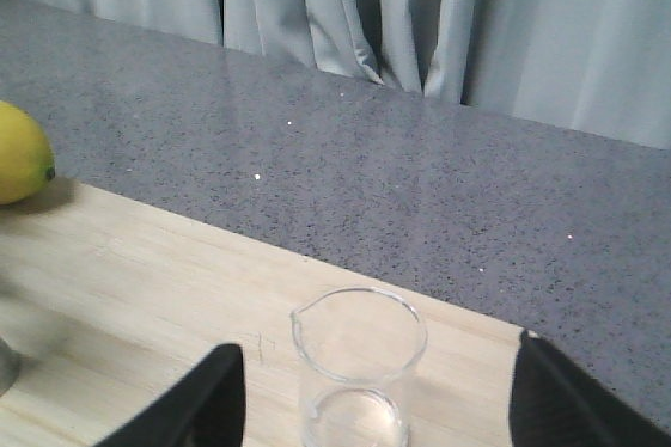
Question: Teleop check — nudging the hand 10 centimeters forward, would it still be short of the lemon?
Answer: yes

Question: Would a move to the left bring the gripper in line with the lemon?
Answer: yes

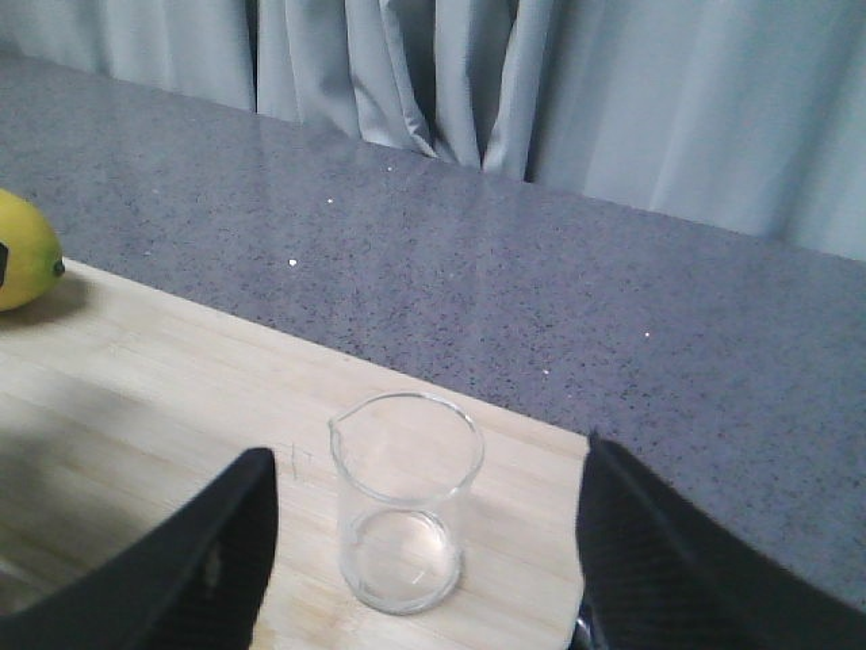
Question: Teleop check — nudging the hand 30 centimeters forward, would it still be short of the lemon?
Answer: no

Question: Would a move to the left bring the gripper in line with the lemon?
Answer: yes

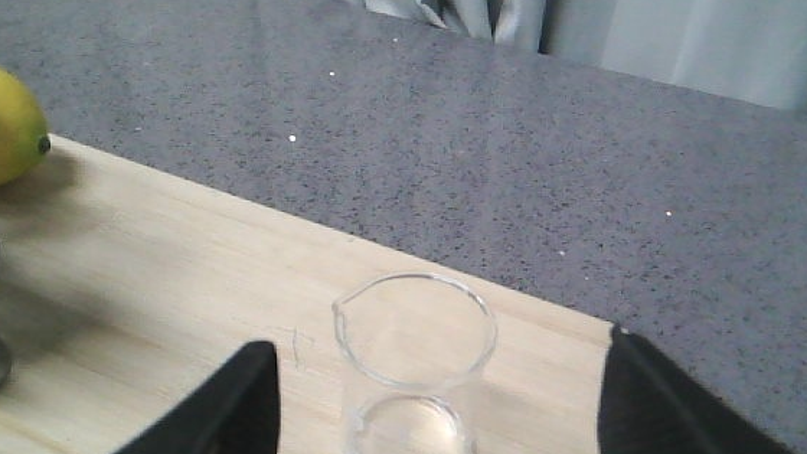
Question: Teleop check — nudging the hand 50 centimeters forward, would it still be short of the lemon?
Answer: no

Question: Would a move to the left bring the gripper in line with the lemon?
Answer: yes

